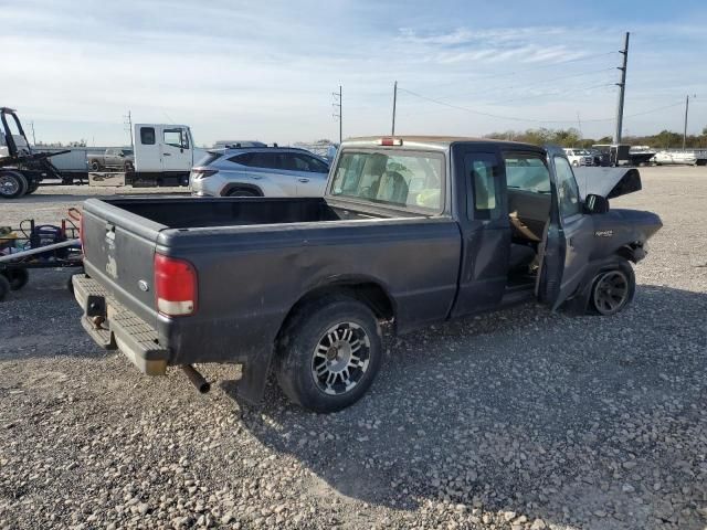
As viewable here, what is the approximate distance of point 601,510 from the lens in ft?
9.38

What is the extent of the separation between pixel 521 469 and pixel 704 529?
886mm

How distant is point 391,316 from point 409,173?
126cm

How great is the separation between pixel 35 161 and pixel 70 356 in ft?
58.8

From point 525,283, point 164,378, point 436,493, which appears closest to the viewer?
point 436,493

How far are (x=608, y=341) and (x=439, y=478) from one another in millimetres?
2818

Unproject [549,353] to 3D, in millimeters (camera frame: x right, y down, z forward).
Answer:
(1691, 767, 4824)

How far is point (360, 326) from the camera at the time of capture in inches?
147

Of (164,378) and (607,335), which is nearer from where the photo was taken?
(164,378)

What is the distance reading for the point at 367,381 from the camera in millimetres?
3879

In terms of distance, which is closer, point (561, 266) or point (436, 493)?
point (436, 493)

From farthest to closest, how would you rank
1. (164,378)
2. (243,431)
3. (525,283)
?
1. (525,283)
2. (164,378)
3. (243,431)

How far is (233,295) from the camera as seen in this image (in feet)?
10.2

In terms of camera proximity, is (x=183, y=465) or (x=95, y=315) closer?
(x=183, y=465)

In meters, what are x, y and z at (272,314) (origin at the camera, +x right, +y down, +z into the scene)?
(-0.48, 0.29, 3.30)

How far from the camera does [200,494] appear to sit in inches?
115

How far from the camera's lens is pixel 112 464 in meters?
3.13

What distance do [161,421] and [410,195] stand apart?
8.21ft

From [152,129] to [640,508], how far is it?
21.8 m

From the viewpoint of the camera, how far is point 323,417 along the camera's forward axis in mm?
3676

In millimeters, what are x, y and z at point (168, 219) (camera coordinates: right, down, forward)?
(-1608, -398, 4859)

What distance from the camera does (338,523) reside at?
2746 mm

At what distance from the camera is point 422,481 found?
306cm
